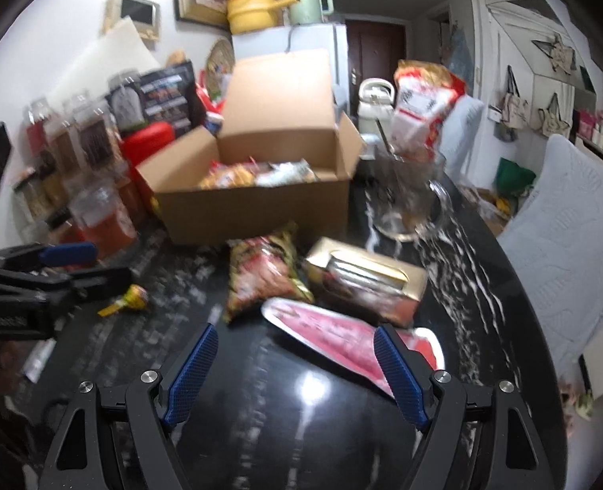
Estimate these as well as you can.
- point (480, 334) compared to point (492, 221), nearer: Point (480, 334).
- lens-to-point (316, 99) distance: 16.7 inches.
- point (433, 259) camera depth: 10.4 inches.
- point (174, 367) observed depth: 2.9 inches.
- farther from viewpoint point (307, 294) vs point (485, 122): Point (485, 122).
- point-to-point distance point (492, 221)–point (433, 259): 57.0 inches.
- line length point (316, 99) to point (307, 294): 15.5 inches.
